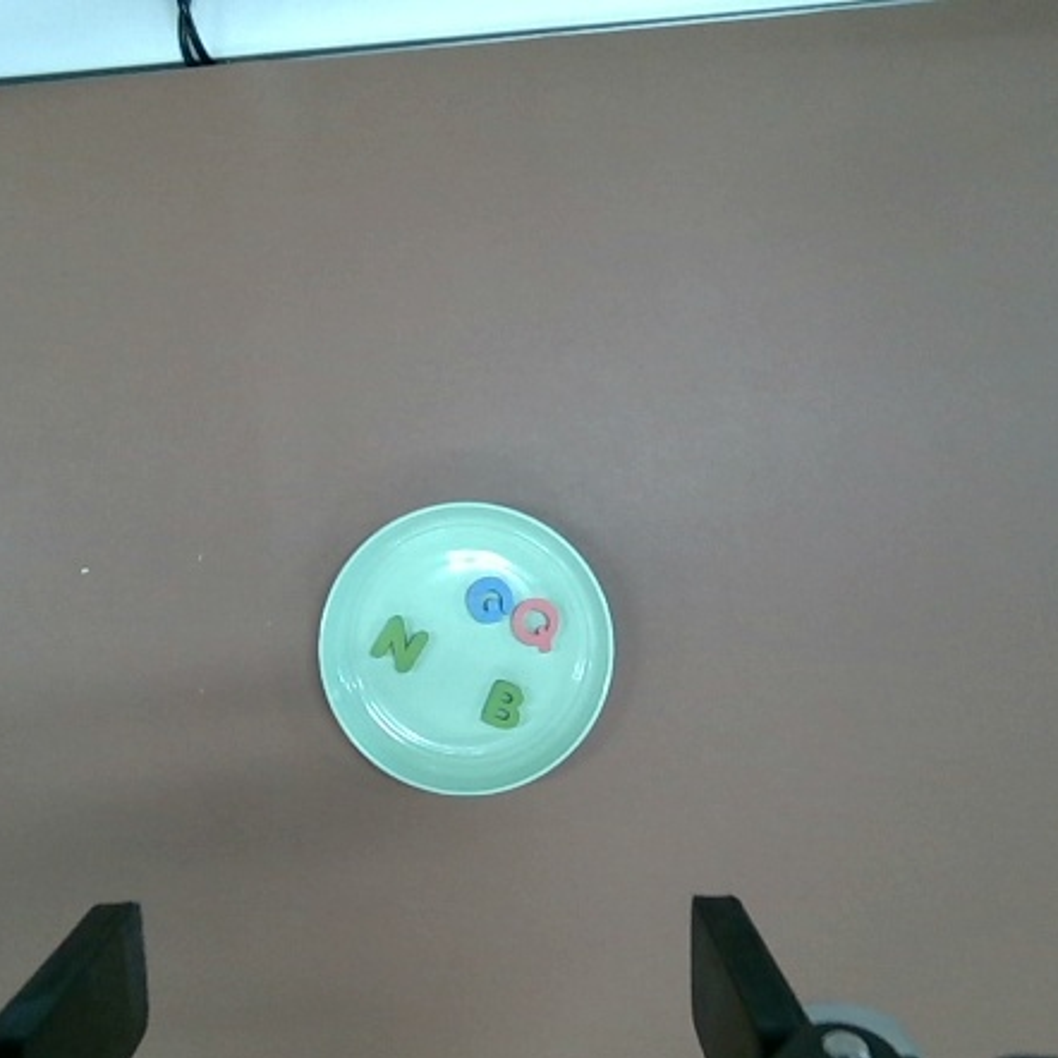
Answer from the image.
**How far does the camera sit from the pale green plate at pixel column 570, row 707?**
Approximately 25.0 inches.

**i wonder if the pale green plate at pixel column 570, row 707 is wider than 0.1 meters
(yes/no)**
Yes.

